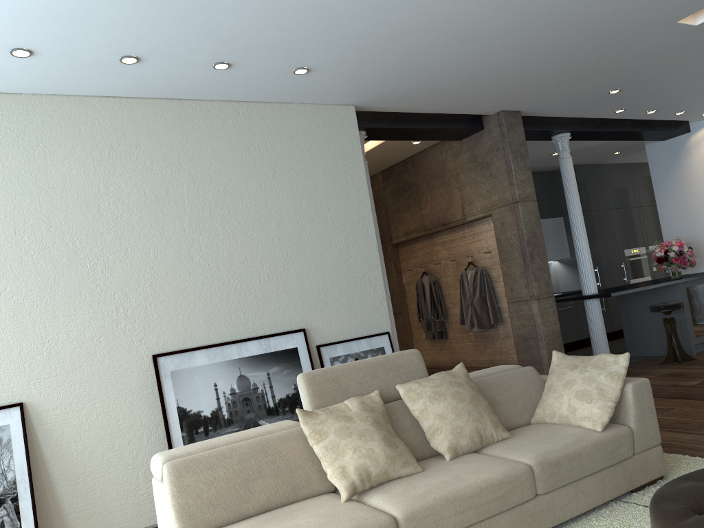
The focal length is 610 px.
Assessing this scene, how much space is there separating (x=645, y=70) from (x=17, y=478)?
19.9ft

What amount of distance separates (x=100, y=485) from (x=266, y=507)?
1.76 metres

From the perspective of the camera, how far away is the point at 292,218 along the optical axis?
16.2ft

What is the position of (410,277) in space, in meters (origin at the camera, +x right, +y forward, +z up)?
(0.78, 8.15, -0.18)

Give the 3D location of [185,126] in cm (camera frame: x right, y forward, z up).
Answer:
(-125, 459, 104)

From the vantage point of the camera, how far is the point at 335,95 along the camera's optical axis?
507 cm

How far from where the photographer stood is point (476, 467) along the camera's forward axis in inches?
116

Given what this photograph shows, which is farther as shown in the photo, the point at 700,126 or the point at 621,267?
the point at 621,267

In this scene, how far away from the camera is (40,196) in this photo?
4032mm

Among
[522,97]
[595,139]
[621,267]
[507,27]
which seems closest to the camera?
[507,27]

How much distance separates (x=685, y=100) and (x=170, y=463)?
7.01 meters

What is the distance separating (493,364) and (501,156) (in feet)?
7.66

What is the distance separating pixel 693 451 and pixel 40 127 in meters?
4.75

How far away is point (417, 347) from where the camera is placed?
26.8ft

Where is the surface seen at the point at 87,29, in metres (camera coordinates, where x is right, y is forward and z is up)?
(-1.47, 3.39, 1.30)

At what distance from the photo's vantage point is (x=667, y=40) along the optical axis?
5.04m

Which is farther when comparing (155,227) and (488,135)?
(488,135)

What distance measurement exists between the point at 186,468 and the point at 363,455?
81 centimetres

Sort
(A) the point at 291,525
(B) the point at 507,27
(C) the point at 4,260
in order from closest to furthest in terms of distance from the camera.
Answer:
(A) the point at 291,525
(C) the point at 4,260
(B) the point at 507,27

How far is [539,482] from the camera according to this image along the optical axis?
292 cm

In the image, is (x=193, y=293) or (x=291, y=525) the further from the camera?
(x=193, y=293)

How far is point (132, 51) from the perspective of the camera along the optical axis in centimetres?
373

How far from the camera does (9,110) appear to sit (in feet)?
13.2
